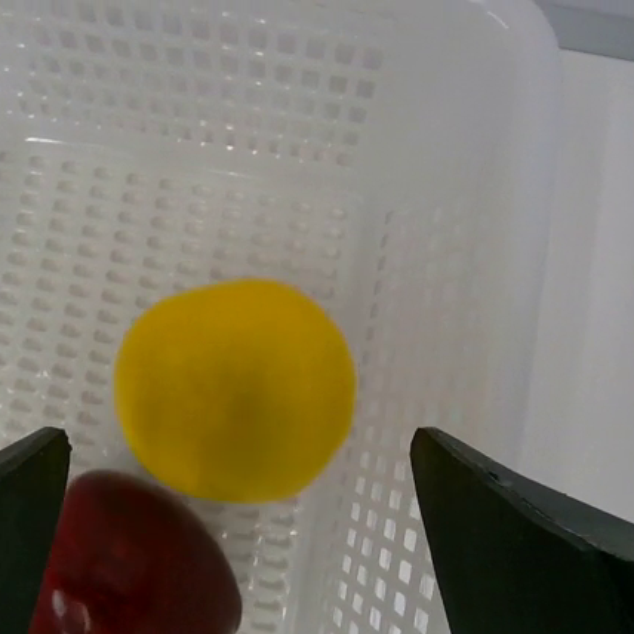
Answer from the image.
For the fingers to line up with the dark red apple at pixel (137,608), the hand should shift 3.4 cm to the left.
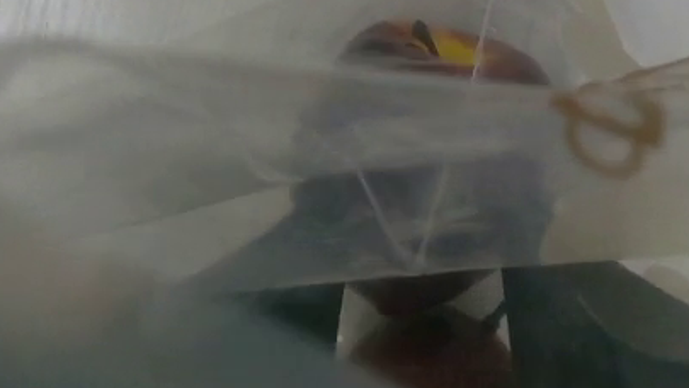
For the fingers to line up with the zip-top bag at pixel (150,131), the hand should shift 9.4 cm to the left.
